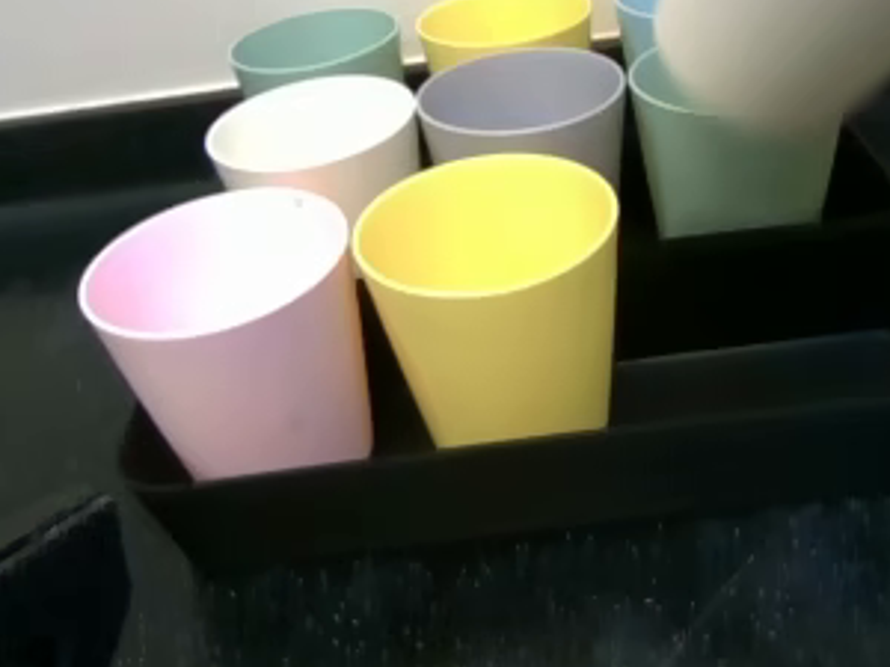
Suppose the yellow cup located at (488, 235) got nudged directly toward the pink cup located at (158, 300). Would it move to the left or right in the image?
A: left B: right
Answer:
A
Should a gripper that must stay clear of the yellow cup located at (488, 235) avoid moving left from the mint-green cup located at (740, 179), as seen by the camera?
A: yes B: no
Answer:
A
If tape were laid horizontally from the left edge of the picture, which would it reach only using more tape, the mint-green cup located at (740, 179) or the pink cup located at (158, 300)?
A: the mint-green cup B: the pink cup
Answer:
A
